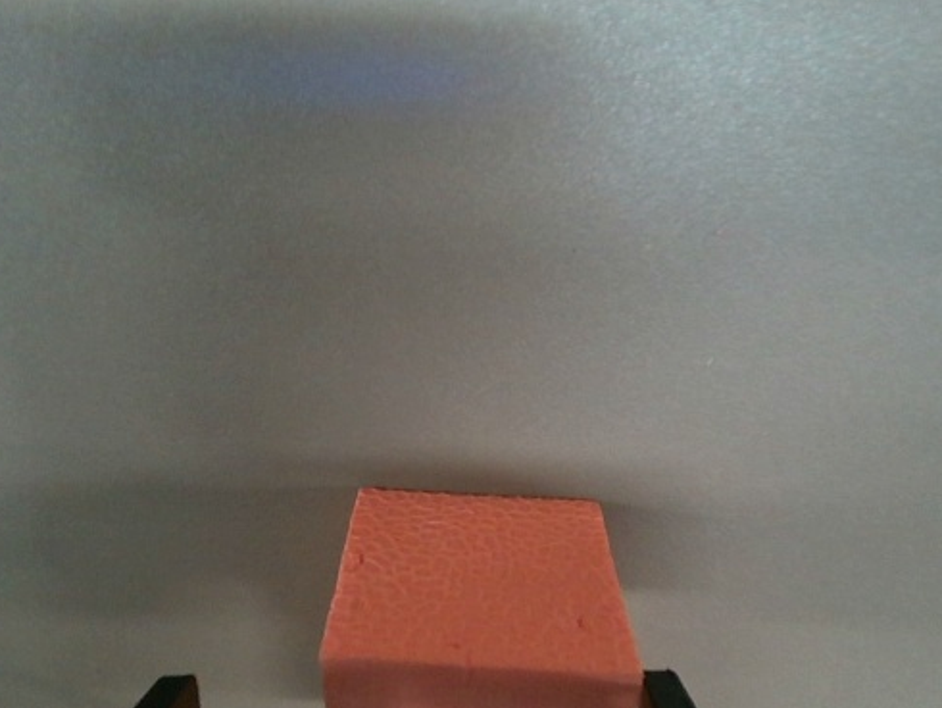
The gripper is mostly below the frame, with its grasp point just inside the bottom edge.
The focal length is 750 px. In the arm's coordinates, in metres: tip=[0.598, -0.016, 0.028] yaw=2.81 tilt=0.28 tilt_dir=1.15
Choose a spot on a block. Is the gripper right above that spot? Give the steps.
Block: at (481, 695)
Where the gripper would land: (421, 687)
Offset right in the image: about 0.013 m
Offset up in the image: about 0.021 m
Image right, in the arm's axes = (cos(yaw), sin(yaw)) = (cos(2.81), sin(2.81)) = (-0.946, 0.326)
Image up, in the arm's axes = (-sin(yaw), cos(yaw)) = (-0.326, -0.946)
Move = offset right * image right + offset up * image up = 0.013 * (-0.946, 0.326) + 0.021 * (-0.326, -0.946) = (-0.019, -0.016) m
Goal = tip + move = (0.598, -0.016) + (-0.019, -0.016) = (0.579, -0.032) m
Length of the move = sqrt((-0.019)^2 + (-0.016)^2) = 0.025 m
Lined up (within 0.02 m)? 0.025 >= 0.02, so no
